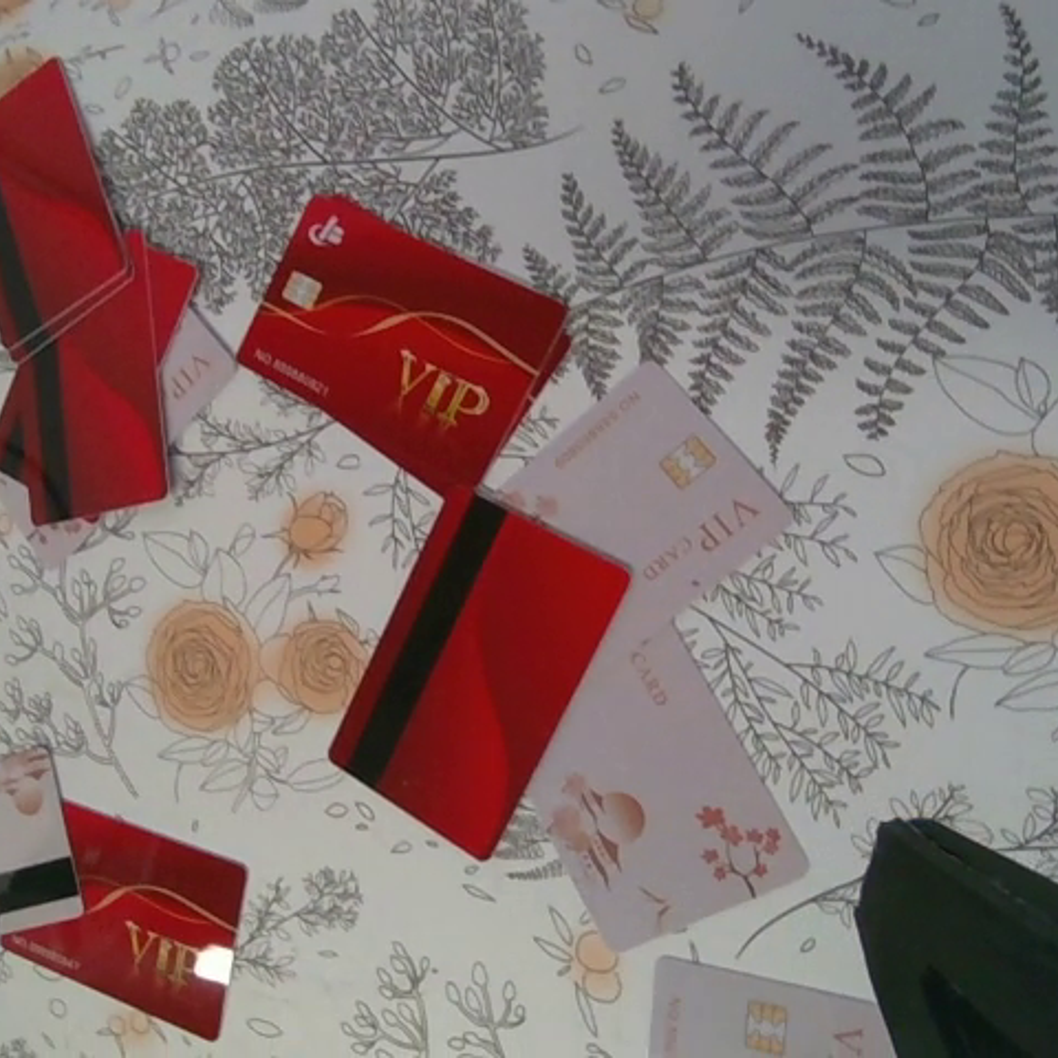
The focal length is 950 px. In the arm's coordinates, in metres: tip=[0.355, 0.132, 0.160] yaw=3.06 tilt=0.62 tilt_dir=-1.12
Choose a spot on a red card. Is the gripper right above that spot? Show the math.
Red card: pixel (148, 946)
Where the gripper would land: (650, 717)
Error right in the image ≈ -0.150 m
Error up in the image ≈ -0.075 m
Image right, in the arm's axes = (cos(yaw), sin(yaw)) = (cos(3.06), sin(3.06)) = (-0.997, 0.082)
Image up, in the arm's axes = (-sin(yaw), cos(yaw)) = (-0.082, -0.997)
Move = error right × image right + error up × image up = -0.150 × (-0.997, 0.082) + (-0.075) × (-0.082, -0.997) = (0.156, 0.062) m
Target = tip + move = (0.355, 0.132) + (0.156, 0.062) = (0.511, 0.194) m
Distance to move = √(0.156² + 0.062²) = 0.168 m
Lined up (within 0.02 m)? 0.168 ≥ 0.02, so no
